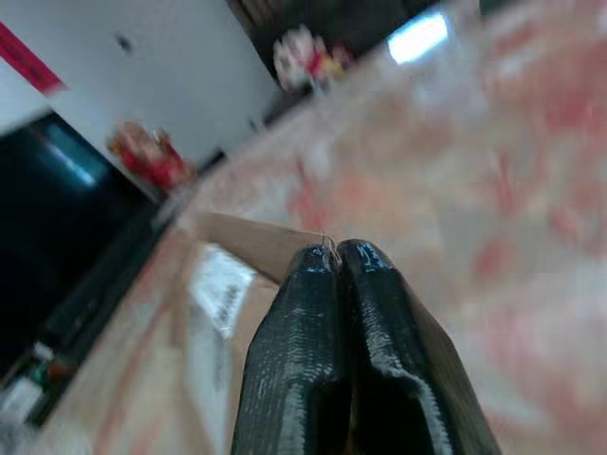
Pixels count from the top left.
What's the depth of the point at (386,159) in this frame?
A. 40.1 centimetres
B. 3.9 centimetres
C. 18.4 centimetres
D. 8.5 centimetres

A

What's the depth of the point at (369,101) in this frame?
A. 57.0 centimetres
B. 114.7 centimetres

A

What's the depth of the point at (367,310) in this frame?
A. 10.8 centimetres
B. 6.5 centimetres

B

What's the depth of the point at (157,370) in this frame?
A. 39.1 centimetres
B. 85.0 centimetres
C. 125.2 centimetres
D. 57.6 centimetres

A

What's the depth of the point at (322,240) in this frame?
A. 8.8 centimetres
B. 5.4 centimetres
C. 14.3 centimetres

C

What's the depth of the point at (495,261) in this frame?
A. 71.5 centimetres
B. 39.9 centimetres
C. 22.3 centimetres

C

